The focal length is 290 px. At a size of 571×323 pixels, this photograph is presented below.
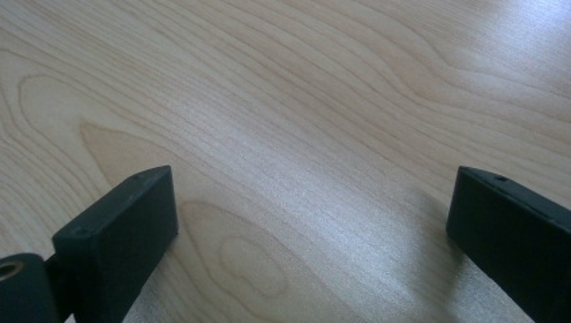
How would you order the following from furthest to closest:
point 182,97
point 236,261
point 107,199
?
point 182,97 → point 236,261 → point 107,199

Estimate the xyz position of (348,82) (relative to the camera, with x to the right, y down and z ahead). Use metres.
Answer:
(0.027, -0.034, 0.127)

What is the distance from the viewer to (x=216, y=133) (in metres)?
0.116

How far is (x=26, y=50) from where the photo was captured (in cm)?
13.8

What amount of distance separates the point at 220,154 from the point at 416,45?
0.344ft

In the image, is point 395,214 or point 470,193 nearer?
point 470,193

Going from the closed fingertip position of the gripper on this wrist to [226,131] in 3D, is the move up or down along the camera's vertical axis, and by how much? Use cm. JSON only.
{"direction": "up", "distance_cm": 1.8}

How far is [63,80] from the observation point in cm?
12.9

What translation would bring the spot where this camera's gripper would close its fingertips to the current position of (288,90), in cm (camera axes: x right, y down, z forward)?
(-0.7, -3.7, 1.3)

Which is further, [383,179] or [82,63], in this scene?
[82,63]

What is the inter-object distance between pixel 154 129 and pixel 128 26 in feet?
0.218

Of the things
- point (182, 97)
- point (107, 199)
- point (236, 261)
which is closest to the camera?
point (107, 199)

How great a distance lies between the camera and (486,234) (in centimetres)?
7.3

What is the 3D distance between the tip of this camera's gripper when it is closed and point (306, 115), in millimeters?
26

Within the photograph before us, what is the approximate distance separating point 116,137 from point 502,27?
18.5 centimetres

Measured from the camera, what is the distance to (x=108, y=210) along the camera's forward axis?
6.1cm

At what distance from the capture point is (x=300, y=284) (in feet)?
0.298

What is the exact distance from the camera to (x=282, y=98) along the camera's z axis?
4.86 inches

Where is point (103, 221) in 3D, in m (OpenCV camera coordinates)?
(-0.036, 0.012, 0.058)

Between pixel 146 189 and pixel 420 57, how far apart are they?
5.02 inches

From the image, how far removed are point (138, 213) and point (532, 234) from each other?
0.284 ft

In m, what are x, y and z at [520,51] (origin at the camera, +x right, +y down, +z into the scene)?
(0.110, -0.051, 0.135)

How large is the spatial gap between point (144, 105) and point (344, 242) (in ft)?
0.317

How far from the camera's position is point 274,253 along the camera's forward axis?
0.095m

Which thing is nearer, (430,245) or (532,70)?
(430,245)

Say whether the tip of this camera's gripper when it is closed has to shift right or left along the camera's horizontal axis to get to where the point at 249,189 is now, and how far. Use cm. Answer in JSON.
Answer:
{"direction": "left", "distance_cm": 2.1}

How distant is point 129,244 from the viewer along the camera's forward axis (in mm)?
64
